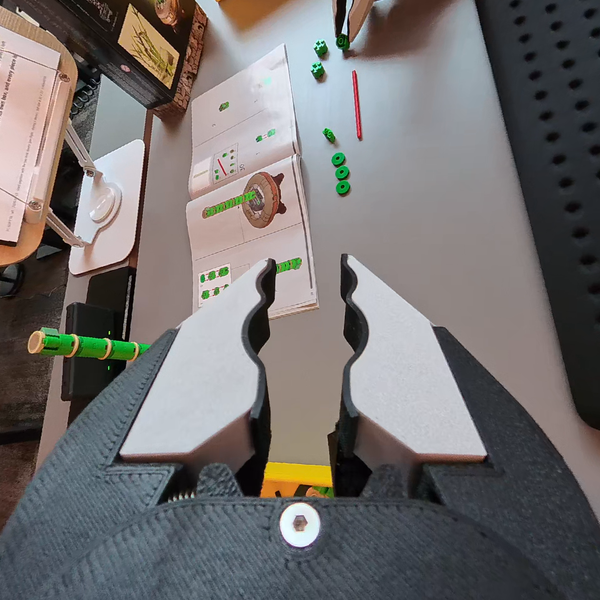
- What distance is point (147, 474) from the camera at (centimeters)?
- Around 6.2 cm
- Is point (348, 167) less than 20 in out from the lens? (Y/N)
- Y
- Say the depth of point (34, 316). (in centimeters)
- Around 203.1 cm
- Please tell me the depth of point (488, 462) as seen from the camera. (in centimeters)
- Around 6.2 cm
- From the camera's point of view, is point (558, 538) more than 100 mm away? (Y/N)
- N
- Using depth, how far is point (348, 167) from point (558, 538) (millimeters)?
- Around 375 mm
